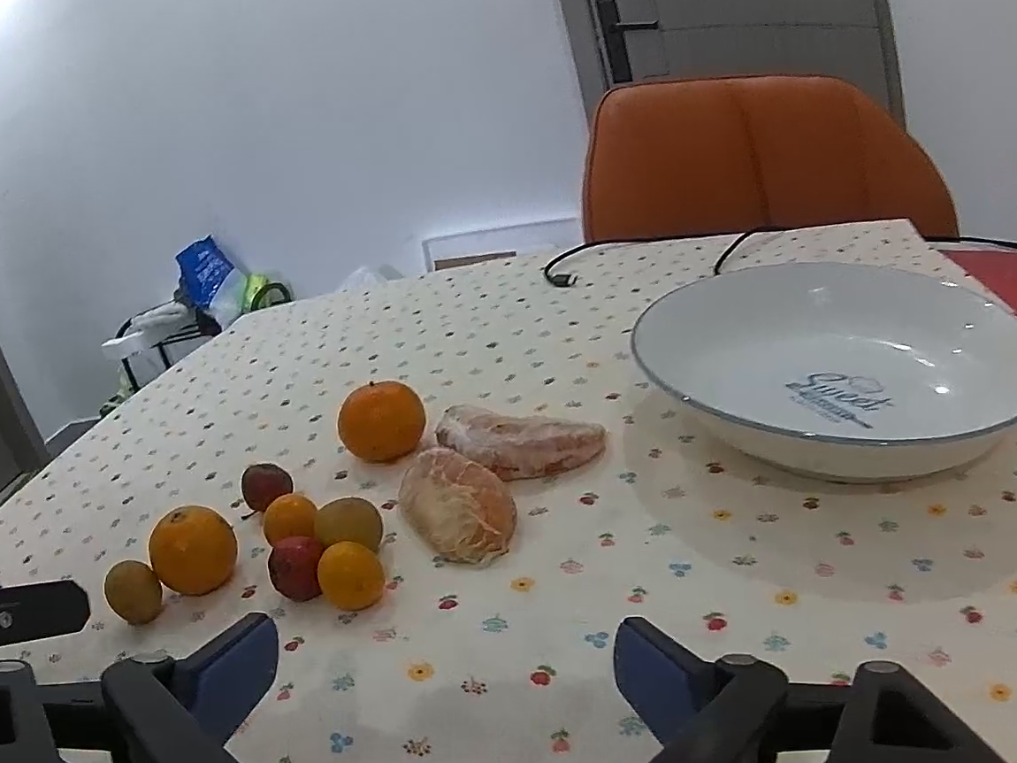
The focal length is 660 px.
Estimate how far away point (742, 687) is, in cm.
8.4
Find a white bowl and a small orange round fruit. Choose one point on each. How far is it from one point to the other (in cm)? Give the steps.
White bowl: at (825, 370), depth ~ 29.6 cm
Small orange round fruit: at (383, 414), depth ~ 31.9 cm
Offset across the image ~ 22.5 cm
Depth offset = 31.9 - 29.6 = 2.3 cm
Straight-line distance = sqrt(offset across the image**2 + depth offset**2) = sqrt(22.5**2 + 2.3**2) = 22.6 cm
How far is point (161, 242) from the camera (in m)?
2.06
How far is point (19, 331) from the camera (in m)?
2.41
